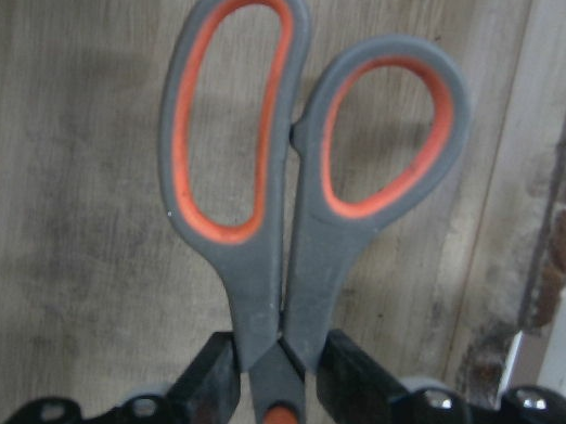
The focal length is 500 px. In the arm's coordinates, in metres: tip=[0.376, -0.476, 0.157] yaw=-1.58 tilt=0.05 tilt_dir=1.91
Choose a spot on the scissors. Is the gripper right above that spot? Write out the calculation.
Scissors: at (278, 336)
Going straight down, the gripper lands at: (276, 356)
Gap right in the image ~ 0.000 m
Gap up in the image ~ 0.015 m
Image right, in the arm's axes = (cos(yaw), sin(yaw)) = (cos(-1.58), sin(-1.58)) = (-0.009, -1.000)
Image up, in the arm's axes = (-sin(yaw), cos(yaw)) = (1.000, -0.009)
Move = gap right * image right + gap up * image up = 0.000 * (-0.009, -1.000) + 0.015 * (1.000, -0.009) = (0.015, 0.000) m
New position = tip + move = (0.376, -0.476) + (0.015, 0.000) = (0.391, -0.476) m
Distance to move = sqrt(0.015**2 + 0.000**2) = 0.015 m
Lined up (within 0.02 m)? 0.015 < 0.02, so yes
